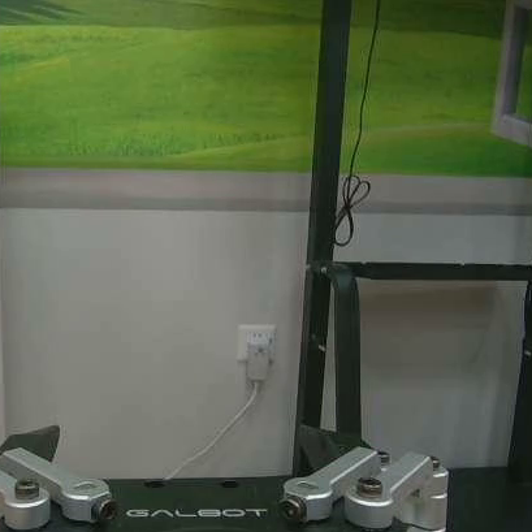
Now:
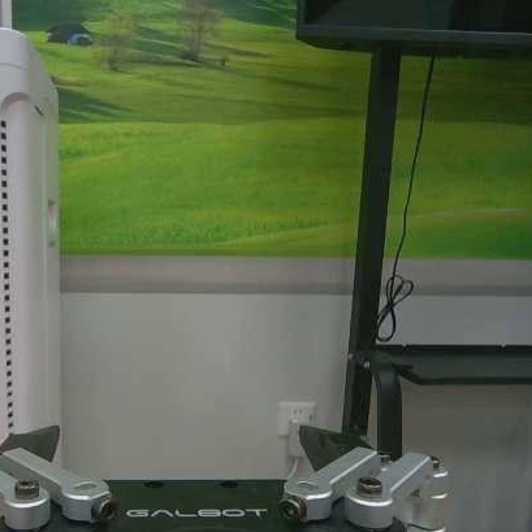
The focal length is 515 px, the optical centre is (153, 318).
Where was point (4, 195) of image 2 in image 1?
out of view
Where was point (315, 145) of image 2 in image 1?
[271, 53]
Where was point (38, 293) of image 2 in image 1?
out of view
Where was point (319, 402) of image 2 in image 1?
[278, 324]
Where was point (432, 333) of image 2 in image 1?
[392, 253]
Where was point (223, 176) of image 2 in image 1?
[176, 84]
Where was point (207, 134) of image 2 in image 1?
[159, 40]
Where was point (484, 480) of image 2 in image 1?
[446, 407]
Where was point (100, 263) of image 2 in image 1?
[49, 176]
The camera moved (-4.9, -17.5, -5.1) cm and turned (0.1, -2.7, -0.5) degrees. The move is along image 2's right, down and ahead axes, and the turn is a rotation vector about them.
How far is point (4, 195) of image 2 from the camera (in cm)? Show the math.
In image 1: out of view, so can't triangulate
Depth ≈ 61.2 cm
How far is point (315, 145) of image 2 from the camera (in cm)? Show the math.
In image 1: (271, 53)
Lens distortion: small
With the camera's turn undone = (271, 53) rotated by (-0.1, 2.7, 0.5) degrees = (299, 52)
Disparity in y = 52 - 145 = -93 px
Pixels from centre = 52 - 318 = -266 px
Depth = (focal length · move down - pixels from centre · move ahead) / disparity = (515 · (-17.5) - (-266) · (-5.1)) / (-93) = (-9012.5 - 1356.6) / (-93) = -10369.1 / (-93) = 111.5 cm
